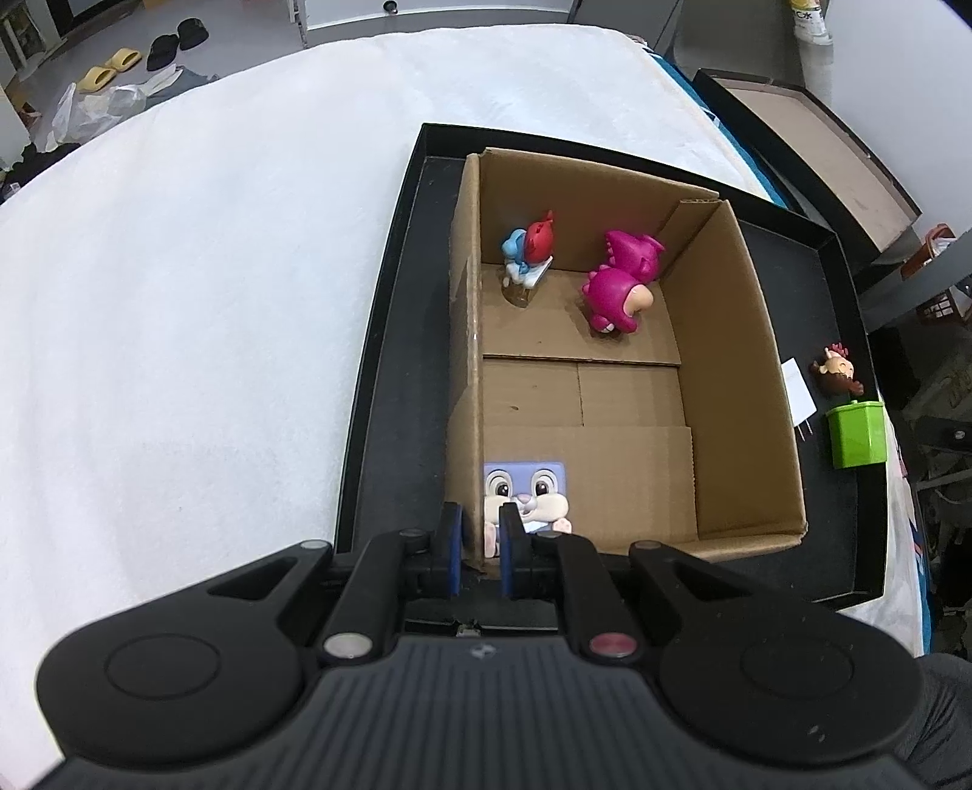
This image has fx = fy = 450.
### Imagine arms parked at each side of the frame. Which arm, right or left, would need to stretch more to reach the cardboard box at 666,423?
left

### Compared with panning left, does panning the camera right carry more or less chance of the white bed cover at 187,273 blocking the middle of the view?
less

